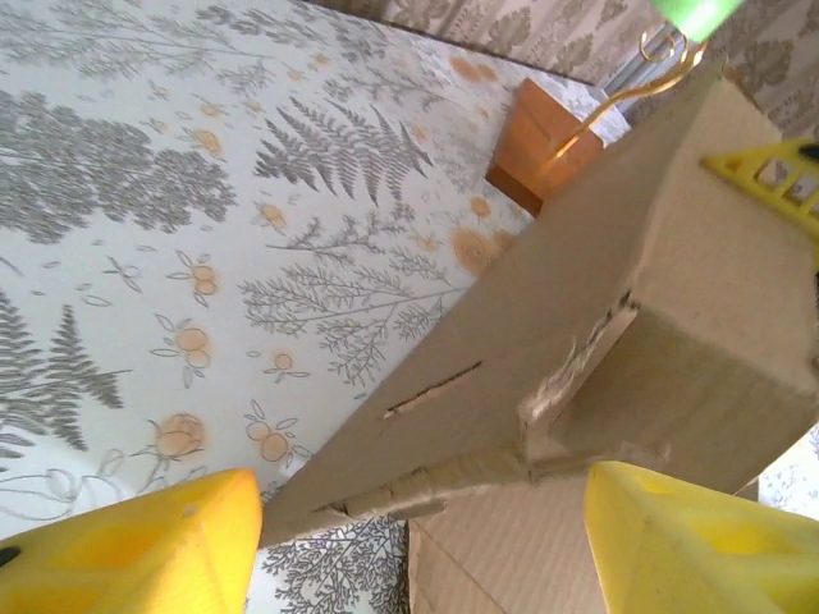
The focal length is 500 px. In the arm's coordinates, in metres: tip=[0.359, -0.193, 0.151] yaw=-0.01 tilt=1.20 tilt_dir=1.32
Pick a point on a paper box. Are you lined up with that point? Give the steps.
Paper box: at (637, 333)
Where the gripper would land if lowered vertically: (240, 596)
Offset right in the picture ≈ 0.048 m
Offset up in the picture ≈ 0.038 m
Picture right, in the arm's axes = (cos(yaw), sin(yaw)) = (cos(-0.01), sin(-0.01)) = (1.000, -0.010)
Picture up, in the arm's axes = (-sin(yaw), cos(yaw)) = (0.010, 1.000)
Move = offset right × picture right + offset up × picture up = 0.048 × (1.000, -0.010) + 0.038 × (0.010, 1.000) = (0.048, 0.038) m
Target = tip + move = (0.359, -0.193) + (0.048, 0.038) = (0.407, -0.155) m
Distance to move = √(0.048² + 0.038²) = 0.061 m
Lined up (within 0.02 m)? 0.061 ≥ 0.02, so no
